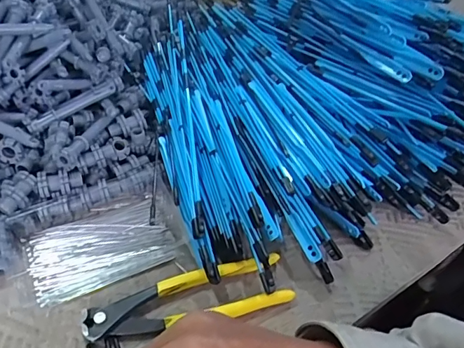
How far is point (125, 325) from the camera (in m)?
0.359
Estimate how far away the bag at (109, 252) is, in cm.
41.6
